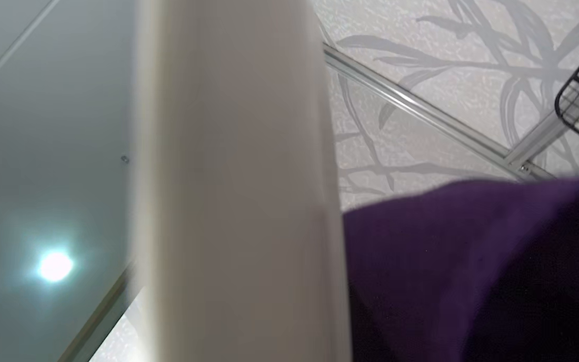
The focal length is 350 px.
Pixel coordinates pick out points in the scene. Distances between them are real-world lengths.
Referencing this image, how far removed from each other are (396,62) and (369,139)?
0.173 meters

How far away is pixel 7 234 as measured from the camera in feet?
5.824

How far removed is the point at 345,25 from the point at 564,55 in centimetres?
44.2

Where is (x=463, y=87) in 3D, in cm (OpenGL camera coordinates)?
(35.5, 17.6, -69.2)

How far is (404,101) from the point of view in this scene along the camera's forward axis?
2.745ft

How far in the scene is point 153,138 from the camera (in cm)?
8.1

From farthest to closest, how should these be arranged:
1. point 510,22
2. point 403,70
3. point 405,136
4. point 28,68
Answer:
point 28,68, point 405,136, point 403,70, point 510,22

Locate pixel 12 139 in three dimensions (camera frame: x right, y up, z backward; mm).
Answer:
(-1115, 153, -1590)

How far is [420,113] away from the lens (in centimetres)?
82.3

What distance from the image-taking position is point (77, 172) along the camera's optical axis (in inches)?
75.05

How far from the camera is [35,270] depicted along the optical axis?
2.001m

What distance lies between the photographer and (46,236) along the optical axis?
76.70 inches

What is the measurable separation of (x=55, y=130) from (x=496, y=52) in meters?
1.785

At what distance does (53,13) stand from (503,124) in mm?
1614

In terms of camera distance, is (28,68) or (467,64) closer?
(467,64)

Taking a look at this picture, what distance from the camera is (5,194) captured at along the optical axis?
1677 mm

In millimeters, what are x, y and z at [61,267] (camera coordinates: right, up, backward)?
(-1267, -459, -2127)

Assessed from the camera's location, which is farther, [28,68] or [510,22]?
[28,68]

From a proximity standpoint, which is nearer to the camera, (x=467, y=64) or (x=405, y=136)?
(x=467, y=64)

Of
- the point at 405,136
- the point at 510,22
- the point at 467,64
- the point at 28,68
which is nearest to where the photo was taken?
the point at 510,22

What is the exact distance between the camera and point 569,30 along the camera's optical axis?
46.6 centimetres

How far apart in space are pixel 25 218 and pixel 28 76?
0.656 metres

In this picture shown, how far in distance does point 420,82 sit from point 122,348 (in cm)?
86.6
